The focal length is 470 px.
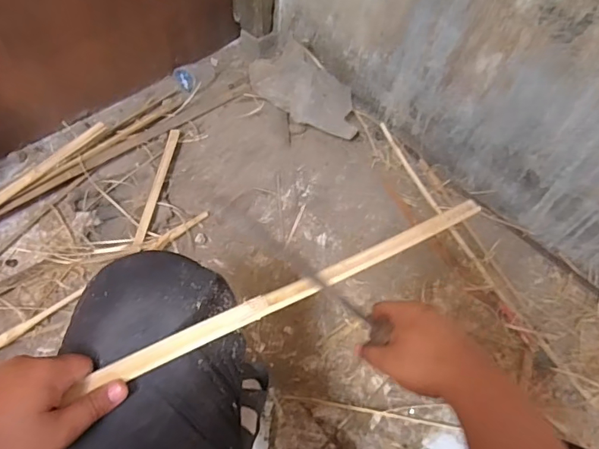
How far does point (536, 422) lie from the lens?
0.350m

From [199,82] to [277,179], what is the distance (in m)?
0.335

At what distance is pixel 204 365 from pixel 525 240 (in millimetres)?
791

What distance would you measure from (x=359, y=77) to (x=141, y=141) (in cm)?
52.9

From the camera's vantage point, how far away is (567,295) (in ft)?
3.040

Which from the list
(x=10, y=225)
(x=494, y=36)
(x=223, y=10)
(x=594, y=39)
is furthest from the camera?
(x=223, y=10)

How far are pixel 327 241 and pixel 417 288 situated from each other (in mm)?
201

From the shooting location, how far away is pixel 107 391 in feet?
1.251

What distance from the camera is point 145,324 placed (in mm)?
426

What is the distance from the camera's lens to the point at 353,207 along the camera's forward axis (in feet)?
3.374

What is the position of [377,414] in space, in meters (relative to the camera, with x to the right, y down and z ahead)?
(0.132, 0.323, 0.803)

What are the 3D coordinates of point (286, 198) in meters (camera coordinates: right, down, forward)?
(-0.029, -0.058, 1.025)

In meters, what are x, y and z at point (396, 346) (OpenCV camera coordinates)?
(0.088, 0.111, 0.430)

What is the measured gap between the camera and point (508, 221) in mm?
1011

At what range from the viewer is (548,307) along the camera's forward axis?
916mm

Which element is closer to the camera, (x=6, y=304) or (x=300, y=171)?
(x=6, y=304)

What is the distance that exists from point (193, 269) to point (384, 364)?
0.208 metres

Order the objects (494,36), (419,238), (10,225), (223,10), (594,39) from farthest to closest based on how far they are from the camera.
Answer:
(223,10) > (10,225) > (494,36) > (594,39) > (419,238)

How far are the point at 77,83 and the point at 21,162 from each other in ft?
0.705

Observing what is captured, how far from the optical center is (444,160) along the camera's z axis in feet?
3.494

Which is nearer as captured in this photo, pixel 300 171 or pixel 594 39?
pixel 594 39

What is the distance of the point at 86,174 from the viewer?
0.996 meters
